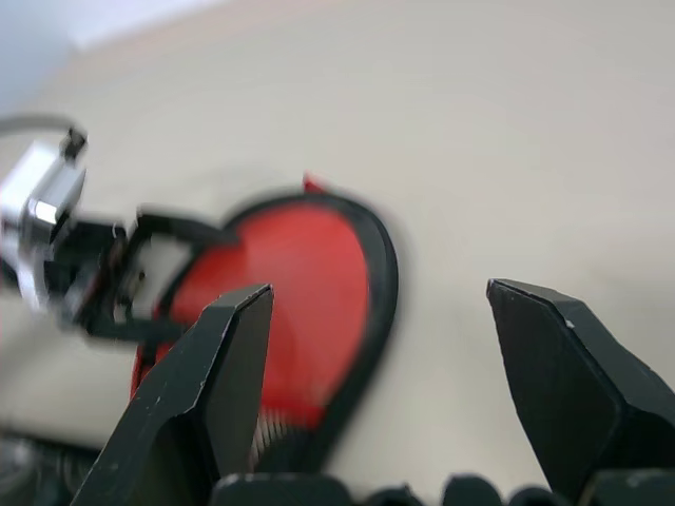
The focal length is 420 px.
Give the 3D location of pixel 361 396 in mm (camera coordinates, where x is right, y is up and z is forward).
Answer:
(17, -80, 230)

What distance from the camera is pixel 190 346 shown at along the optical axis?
2.74 inches

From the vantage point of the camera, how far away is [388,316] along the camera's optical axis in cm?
22.5

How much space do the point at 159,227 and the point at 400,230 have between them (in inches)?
6.72

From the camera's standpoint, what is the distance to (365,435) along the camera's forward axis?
0.217 meters

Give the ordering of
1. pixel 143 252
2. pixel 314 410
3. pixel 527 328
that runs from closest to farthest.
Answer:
pixel 527 328 → pixel 314 410 → pixel 143 252

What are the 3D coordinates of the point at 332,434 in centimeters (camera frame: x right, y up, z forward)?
(0.1, -8.9, 20.4)

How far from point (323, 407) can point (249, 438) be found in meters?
0.136

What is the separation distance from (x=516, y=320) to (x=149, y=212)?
0.271 meters

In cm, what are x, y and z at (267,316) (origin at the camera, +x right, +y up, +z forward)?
(-1.5, -1.5, 9.7)

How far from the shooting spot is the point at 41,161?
21.7cm

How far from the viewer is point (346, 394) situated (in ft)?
0.683

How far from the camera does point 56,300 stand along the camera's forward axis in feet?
0.838

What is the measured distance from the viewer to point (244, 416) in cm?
7.5

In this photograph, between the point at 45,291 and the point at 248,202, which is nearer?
the point at 45,291

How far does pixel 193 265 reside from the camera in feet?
1.032

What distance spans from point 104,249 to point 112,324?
4.6 cm

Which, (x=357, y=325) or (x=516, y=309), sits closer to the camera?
(x=516, y=309)

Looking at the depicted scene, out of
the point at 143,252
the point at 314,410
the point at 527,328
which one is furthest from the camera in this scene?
the point at 143,252

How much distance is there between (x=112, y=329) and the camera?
0.250 m

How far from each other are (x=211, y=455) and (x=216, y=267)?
0.825 feet

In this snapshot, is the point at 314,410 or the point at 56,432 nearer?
the point at 314,410
